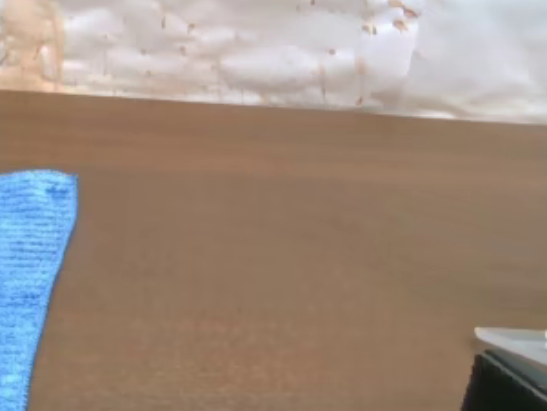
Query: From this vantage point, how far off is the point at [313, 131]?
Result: The point at [313, 131] sits about 23.6 in away.
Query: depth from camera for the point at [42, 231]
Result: 15.2 in or so.
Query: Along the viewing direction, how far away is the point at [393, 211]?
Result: I'd estimate 19.6 in.
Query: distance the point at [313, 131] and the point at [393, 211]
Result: It's about 5.5 in.
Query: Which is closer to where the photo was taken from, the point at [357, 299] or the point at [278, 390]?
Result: The point at [278, 390] is closer to the camera.
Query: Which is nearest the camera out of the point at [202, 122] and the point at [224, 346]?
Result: The point at [224, 346], it seems.
